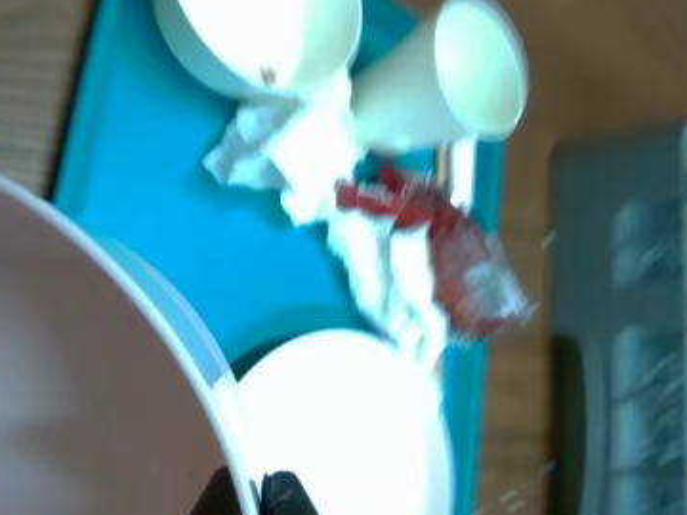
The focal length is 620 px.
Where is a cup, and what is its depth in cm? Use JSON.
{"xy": [441, 88], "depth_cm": 32.4}
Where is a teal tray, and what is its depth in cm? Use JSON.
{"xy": [250, 267], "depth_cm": 34.9}
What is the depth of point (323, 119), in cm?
35.1
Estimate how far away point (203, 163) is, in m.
0.337
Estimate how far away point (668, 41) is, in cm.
66.7
